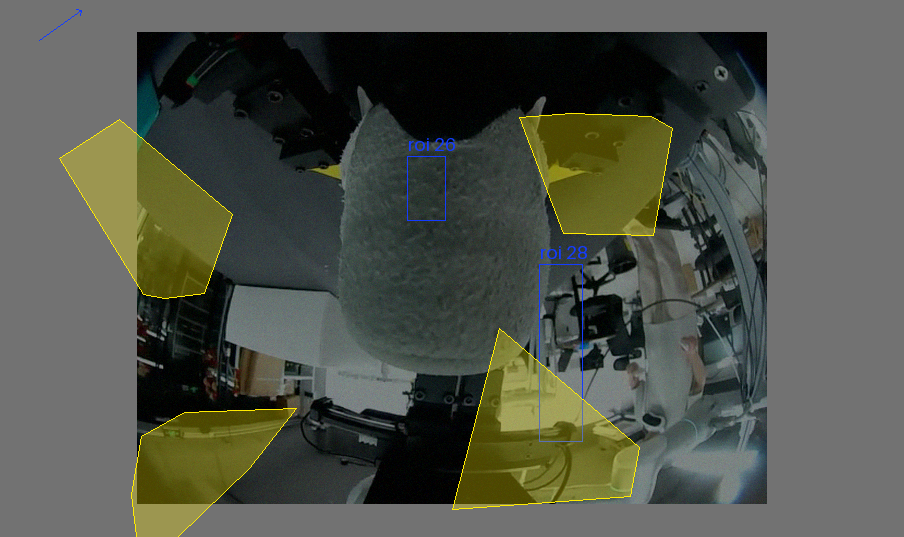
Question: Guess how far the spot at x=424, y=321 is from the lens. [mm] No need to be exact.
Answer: 54 mm

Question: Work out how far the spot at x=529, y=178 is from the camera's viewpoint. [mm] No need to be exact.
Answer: 60 mm

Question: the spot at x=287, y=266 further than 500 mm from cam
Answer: no

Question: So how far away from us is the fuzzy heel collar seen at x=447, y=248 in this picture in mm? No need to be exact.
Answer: 55 mm

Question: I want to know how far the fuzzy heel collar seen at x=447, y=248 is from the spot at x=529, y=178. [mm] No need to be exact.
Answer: 32 mm

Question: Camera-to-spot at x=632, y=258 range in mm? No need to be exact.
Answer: 1309 mm

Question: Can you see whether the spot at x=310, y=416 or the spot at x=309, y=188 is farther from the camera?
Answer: the spot at x=309, y=188

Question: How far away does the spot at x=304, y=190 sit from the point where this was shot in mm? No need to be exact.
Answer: 150 mm

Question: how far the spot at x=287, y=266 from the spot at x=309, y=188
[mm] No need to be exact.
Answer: 205 mm

